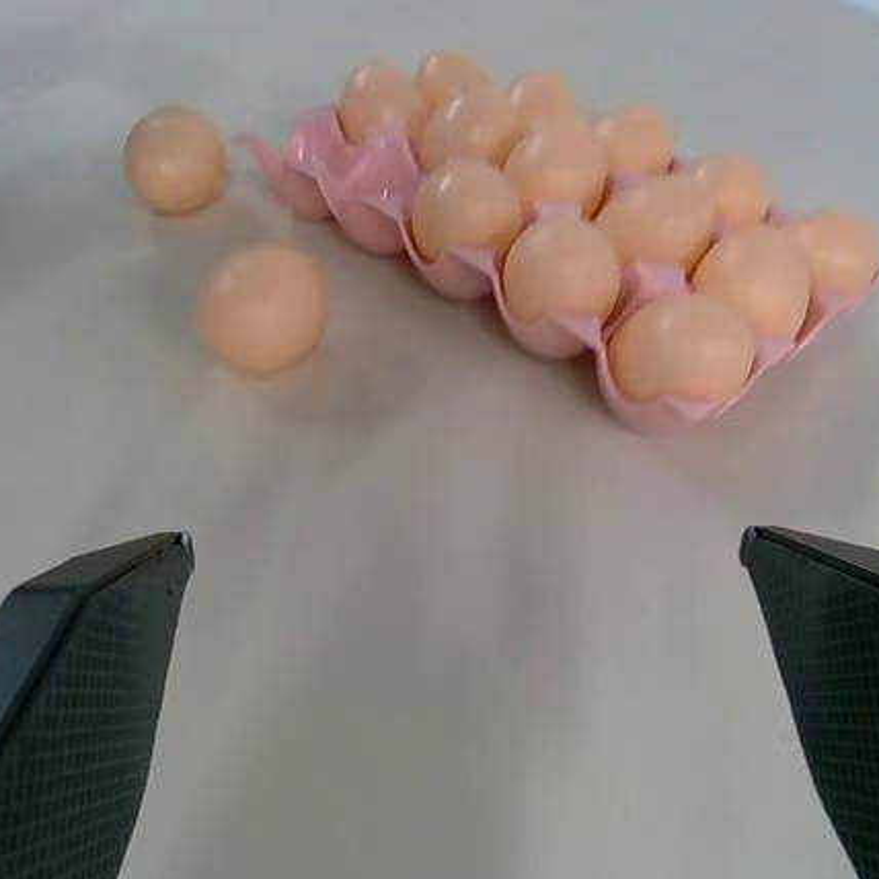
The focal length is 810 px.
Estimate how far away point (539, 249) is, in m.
0.267
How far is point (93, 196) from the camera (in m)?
0.375
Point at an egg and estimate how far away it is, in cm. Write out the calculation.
Pixel: (171, 148)
Edge pixels: (174, 107), (174, 214)
Size in pixels = 214 − 107 = 107 px
Physical size ≈ 4.1 cm
Depth = focal length × physical size / size in pixels = 810 × 4.1 / 107 = 31.0 cm
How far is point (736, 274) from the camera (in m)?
0.272
